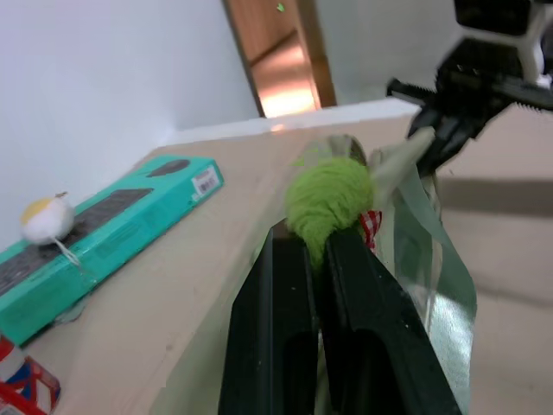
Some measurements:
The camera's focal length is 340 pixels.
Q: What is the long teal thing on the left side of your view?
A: It is a teal box with dark patches on it and a white label on its end.
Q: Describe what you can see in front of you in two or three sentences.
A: My dark gripper fingers are holding a bright green fuzzy ball beside a see-through bag, and another black gripper is at the bag from the right. On the left, a white and yellow ball sits by a long teal box, with a red, white and blue item near the bottom corner. Behind the pale tabletop there is a light wall and a brown, shiny panel.
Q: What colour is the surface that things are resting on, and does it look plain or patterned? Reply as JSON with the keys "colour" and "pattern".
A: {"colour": "beige", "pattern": "plain"}
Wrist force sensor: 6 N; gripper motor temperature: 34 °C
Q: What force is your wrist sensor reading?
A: My wrist force sensor is reading 6 N.
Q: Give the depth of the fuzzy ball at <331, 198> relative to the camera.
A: 8.4 centimeters
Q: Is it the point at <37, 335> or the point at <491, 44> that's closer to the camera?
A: The point at <491, 44>
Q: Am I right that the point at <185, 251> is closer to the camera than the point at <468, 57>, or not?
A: No
